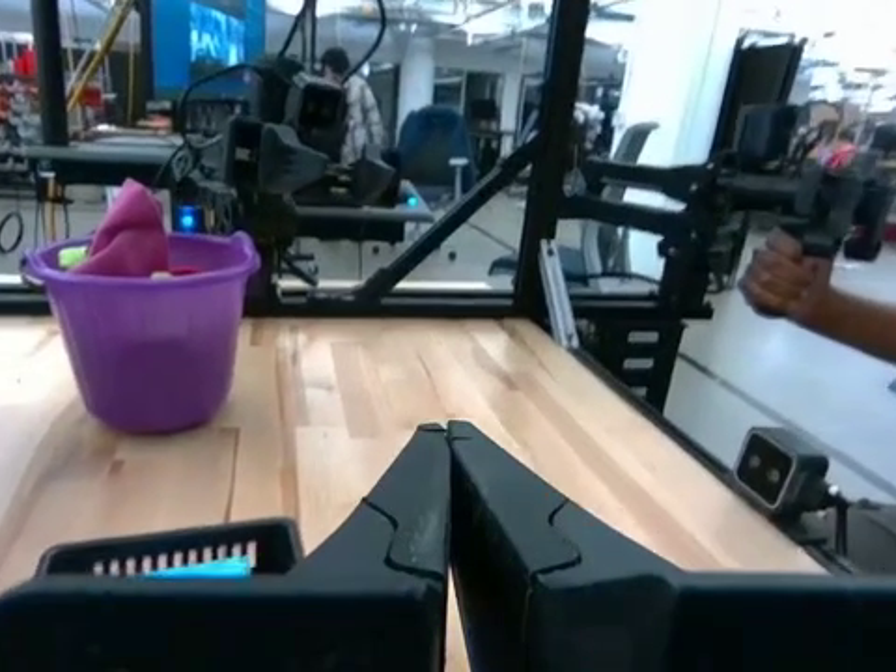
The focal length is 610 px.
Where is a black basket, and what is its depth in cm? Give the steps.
Location: (120, 557)
Opposite edges: (49, 549), (299, 546)
Size in pixels = sqrt((299 - 49)**2 + (549 - 546)**2) = 250 px
Physical size ~ 11.0 cm
Depth = focal length * physical size / size in pixels = 610 * 11.0 / 250 = 26.8 cm
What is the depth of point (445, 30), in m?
4.127
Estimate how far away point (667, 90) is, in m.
3.714
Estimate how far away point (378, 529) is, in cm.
6.7
